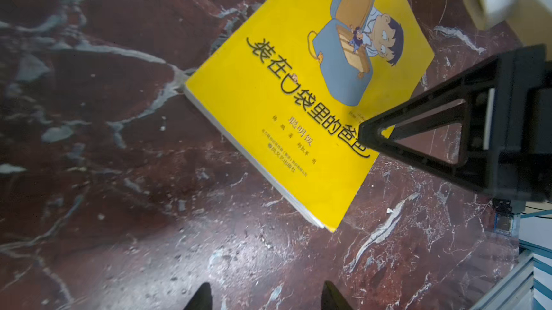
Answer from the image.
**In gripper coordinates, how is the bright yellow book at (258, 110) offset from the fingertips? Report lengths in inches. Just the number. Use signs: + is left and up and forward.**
+0.2, +2.1, +3.4

